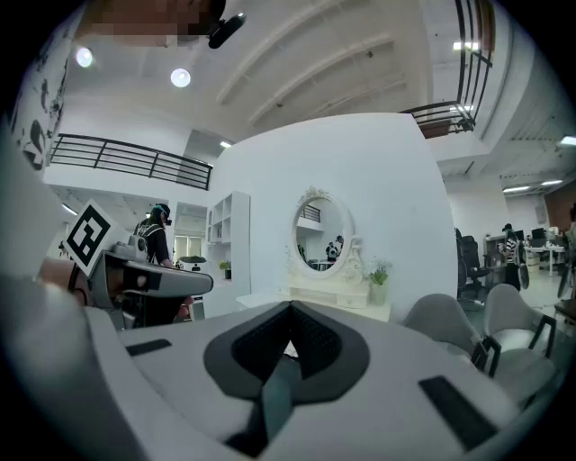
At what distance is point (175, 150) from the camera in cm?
303.2

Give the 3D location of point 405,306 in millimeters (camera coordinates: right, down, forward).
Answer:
(693, 446, 605)

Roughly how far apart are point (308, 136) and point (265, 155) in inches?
26.98

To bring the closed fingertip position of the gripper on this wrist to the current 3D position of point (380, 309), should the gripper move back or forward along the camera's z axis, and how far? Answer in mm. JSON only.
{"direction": "forward", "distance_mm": 501}

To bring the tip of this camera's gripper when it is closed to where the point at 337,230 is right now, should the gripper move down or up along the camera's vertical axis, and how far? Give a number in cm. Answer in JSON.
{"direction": "up", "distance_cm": 6.7}

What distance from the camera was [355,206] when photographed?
0.878m

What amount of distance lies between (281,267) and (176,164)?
412.3 cm

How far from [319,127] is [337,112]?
322.2cm

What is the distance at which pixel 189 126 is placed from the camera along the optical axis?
333.6cm

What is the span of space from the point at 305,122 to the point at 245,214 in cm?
135.0

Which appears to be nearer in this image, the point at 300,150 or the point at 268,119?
the point at 300,150

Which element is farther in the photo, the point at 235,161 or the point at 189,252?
the point at 189,252

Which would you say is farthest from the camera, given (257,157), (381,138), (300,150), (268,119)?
(268,119)

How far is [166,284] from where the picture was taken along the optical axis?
0.112m

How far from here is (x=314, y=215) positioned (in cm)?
111.3

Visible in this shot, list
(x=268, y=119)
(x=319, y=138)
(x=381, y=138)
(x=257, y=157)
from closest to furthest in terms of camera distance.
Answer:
(x=381, y=138)
(x=319, y=138)
(x=257, y=157)
(x=268, y=119)

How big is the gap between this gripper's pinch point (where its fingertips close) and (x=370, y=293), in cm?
84.9

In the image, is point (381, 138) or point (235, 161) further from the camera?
point (235, 161)

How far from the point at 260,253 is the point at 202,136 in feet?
16.520

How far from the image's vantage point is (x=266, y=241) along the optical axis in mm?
1477

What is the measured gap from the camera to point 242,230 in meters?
1.653

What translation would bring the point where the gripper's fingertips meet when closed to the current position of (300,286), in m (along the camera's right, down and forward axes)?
(0.088, 0.358, 0.872)

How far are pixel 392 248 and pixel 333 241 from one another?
1.326 ft

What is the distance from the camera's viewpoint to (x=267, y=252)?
144.9cm

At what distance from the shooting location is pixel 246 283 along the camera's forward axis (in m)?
1.581

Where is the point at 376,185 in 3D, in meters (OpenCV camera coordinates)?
(0.585, -0.309, 0.798)

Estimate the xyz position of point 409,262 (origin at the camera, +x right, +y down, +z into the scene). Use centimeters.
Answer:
(70.1, 17.9, 63.8)
